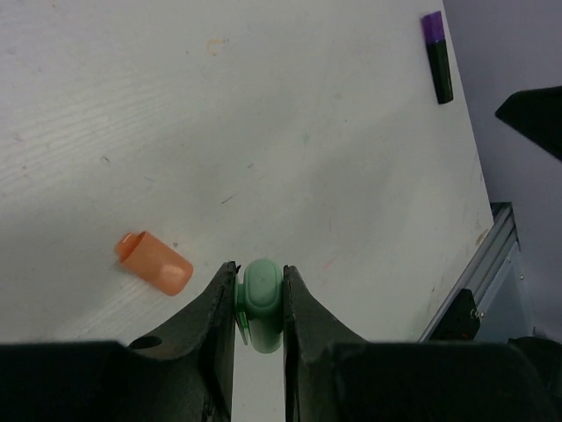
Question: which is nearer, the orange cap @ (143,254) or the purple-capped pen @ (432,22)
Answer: orange cap

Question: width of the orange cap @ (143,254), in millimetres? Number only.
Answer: 22

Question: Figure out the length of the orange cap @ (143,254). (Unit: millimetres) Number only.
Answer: 46

